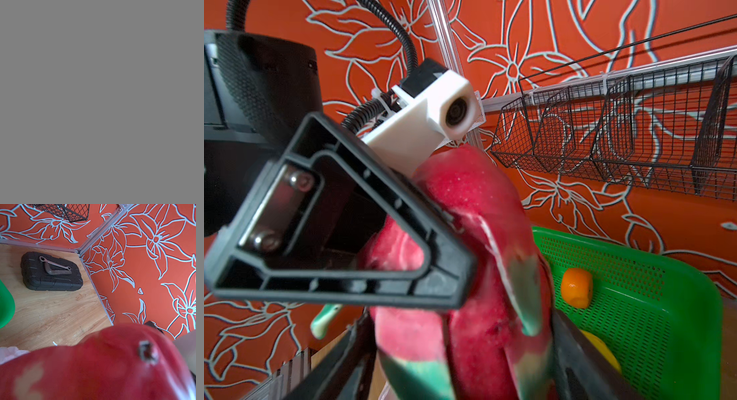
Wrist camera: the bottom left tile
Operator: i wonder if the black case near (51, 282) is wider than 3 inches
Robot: Yep
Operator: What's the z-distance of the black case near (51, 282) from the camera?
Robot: About 17.2 inches
